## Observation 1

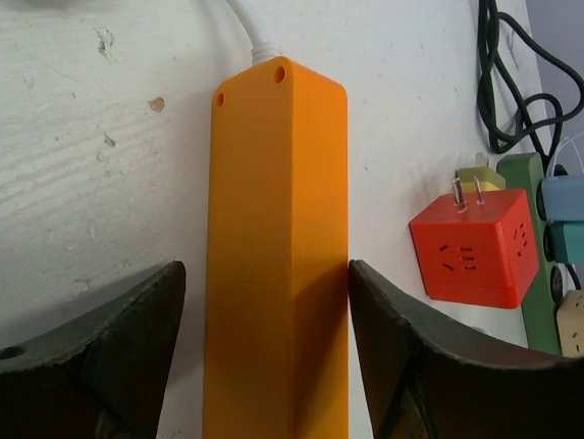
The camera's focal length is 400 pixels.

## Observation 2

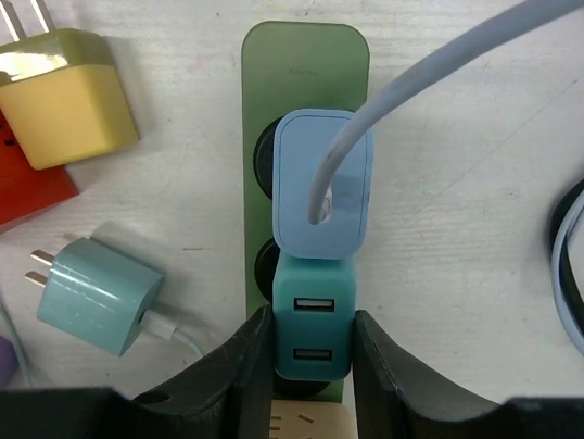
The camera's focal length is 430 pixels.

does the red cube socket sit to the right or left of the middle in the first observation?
right
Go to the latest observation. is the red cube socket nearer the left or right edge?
left
